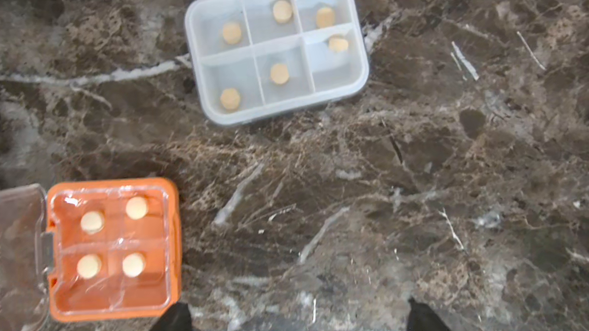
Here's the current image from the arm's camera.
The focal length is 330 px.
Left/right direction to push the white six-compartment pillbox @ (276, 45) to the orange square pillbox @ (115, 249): left.
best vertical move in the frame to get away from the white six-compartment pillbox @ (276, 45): down
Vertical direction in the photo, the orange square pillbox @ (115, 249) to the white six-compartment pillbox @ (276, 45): up.
